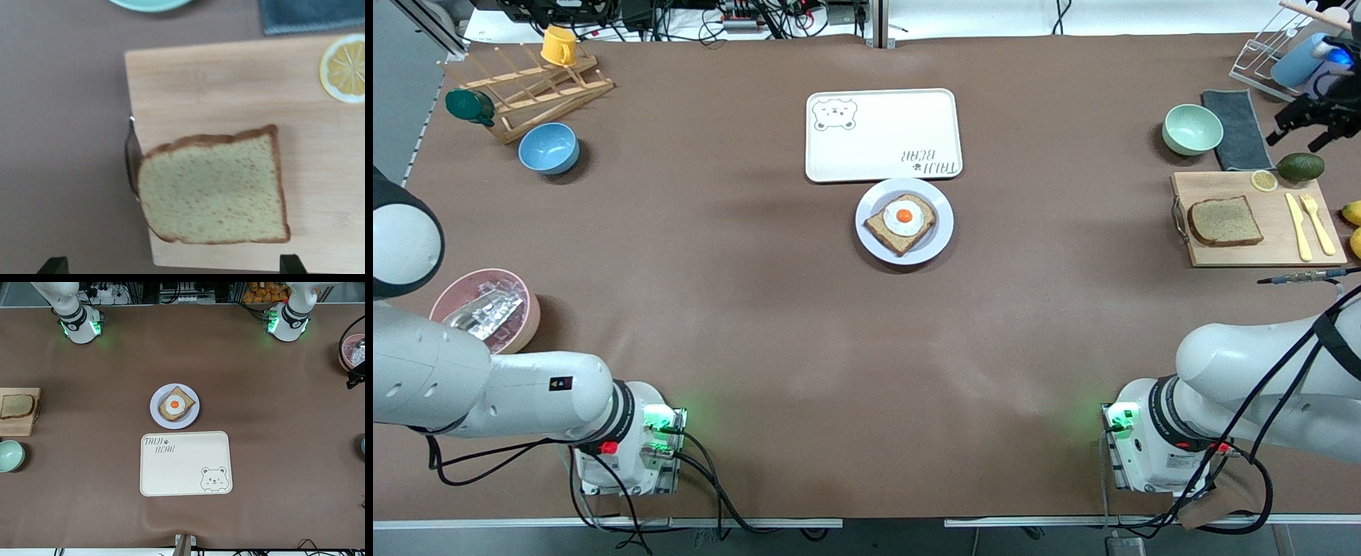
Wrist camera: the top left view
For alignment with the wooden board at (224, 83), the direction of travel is right.
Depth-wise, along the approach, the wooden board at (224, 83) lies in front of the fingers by 0.18 m.
